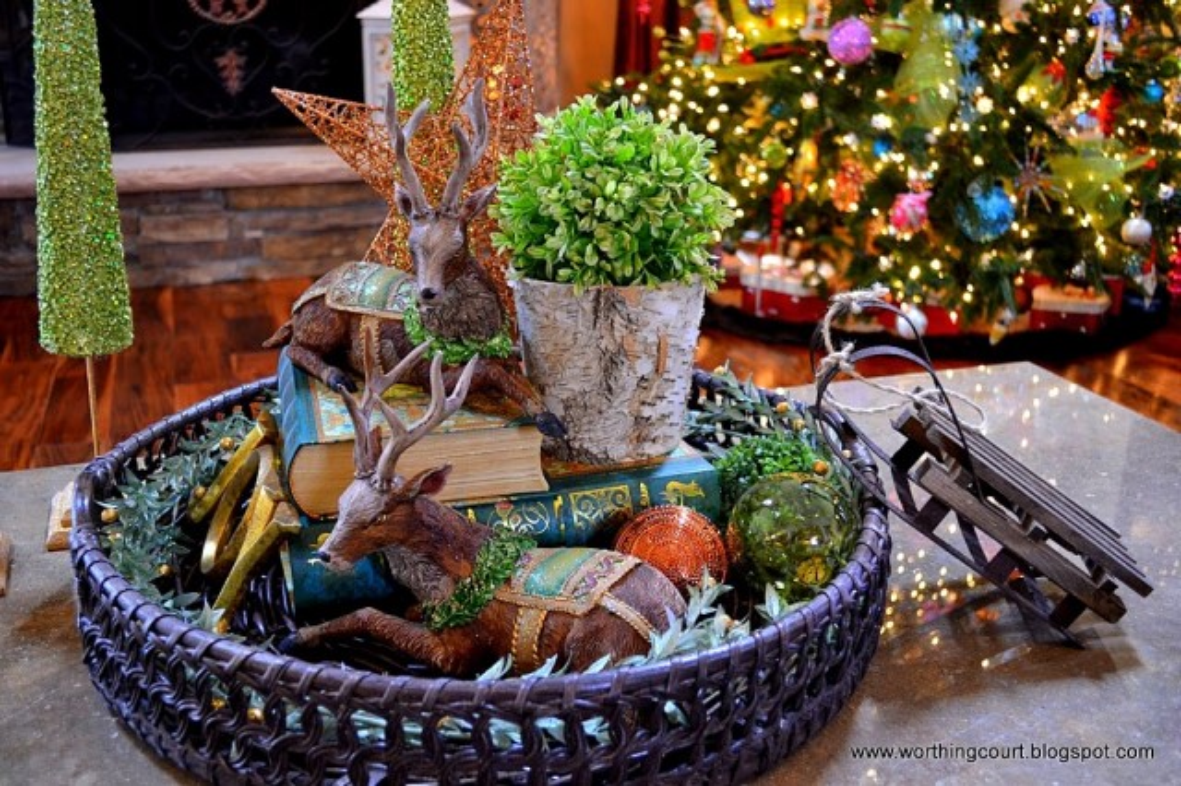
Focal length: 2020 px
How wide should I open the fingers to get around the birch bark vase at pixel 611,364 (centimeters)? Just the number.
13.9
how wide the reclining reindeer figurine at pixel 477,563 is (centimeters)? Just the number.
22.2
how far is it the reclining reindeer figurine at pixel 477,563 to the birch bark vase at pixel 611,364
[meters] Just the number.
0.217
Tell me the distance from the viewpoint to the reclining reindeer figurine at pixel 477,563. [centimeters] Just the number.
134.4
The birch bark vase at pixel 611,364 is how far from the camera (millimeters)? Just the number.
1488
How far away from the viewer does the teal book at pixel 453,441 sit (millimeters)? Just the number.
1427
